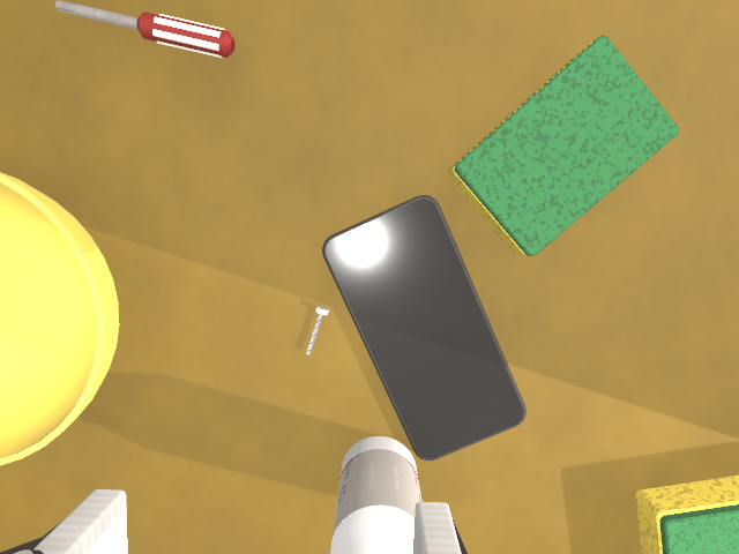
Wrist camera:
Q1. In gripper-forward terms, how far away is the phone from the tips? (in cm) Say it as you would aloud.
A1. Thirteen centimetres

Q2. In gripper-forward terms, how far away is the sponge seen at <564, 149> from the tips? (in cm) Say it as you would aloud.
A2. Eleven centimetres

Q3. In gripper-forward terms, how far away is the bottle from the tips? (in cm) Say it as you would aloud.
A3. Eight centimetres

